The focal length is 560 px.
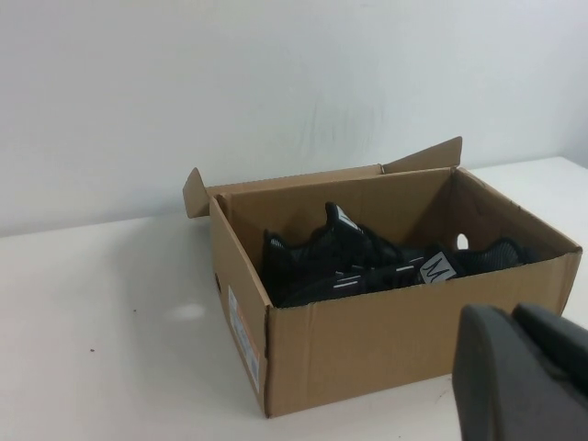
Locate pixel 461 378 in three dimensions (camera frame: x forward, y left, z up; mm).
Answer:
(104, -32, -27)

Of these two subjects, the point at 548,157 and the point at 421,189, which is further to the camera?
the point at 548,157

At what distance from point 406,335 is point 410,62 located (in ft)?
1.675

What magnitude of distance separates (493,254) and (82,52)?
1.729 ft

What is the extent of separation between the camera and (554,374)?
0.273 ft

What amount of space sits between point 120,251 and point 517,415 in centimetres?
71.7

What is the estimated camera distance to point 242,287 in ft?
1.672

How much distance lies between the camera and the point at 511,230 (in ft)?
2.012

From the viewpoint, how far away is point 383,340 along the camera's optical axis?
1.615ft

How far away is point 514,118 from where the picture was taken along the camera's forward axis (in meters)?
1.004

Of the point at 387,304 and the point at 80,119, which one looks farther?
the point at 80,119

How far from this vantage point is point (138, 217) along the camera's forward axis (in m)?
0.827

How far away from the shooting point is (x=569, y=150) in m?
1.097

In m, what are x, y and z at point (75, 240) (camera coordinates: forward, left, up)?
(0.761, 0.291, -0.010)

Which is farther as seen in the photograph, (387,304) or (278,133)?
(278,133)

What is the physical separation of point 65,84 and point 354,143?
0.435 meters

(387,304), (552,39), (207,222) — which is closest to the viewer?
(387,304)

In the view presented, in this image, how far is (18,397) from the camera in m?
0.515

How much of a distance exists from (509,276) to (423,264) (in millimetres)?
77

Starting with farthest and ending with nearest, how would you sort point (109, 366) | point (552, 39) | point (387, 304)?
point (552, 39)
point (109, 366)
point (387, 304)

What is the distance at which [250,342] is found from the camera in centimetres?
50.5

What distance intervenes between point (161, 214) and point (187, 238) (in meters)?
0.088

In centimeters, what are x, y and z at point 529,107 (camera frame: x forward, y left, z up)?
(100.2, -42.5, 22.3)
